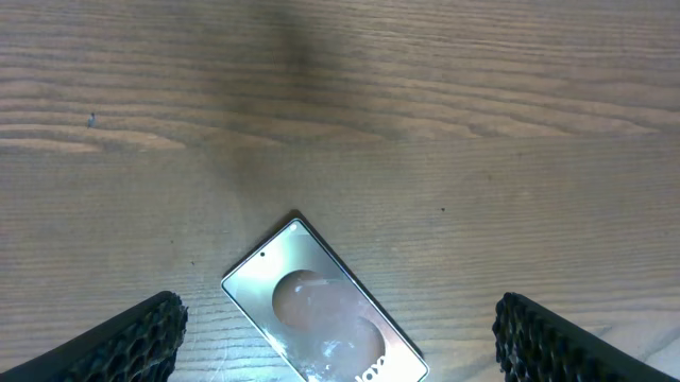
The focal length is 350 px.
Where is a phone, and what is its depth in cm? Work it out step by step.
Location: (310, 308)
Edge pixels: (285, 359), (365, 291)
Apparent span = sqrt((365 - 285)^2 + (359 - 291)^2) = 105 px
True span: about 7.9 cm
Distance = focal length * true span / apparent span = 350 * 7.9 / 105 = 26.3 cm
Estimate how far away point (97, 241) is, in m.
0.247
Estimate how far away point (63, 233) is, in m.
0.244
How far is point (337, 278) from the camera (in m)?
0.264
